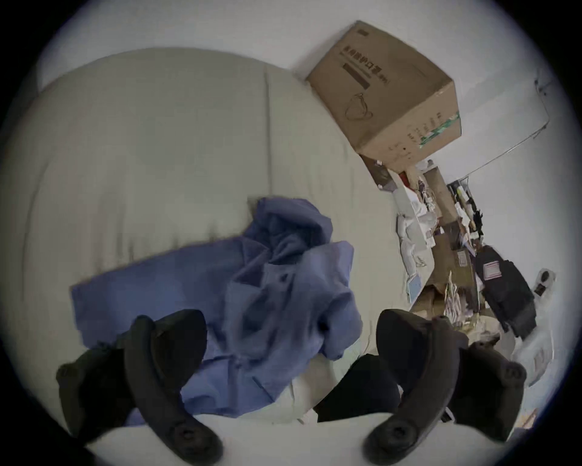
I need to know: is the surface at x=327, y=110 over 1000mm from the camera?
No
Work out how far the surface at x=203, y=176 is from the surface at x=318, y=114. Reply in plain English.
Measured in 3D, the distance from the surface at x=203, y=176 to the surface at x=318, y=114 is 531mm.
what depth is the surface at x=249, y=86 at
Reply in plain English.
Relative to the camera, the surface at x=249, y=86 sits at a depth of 397mm.
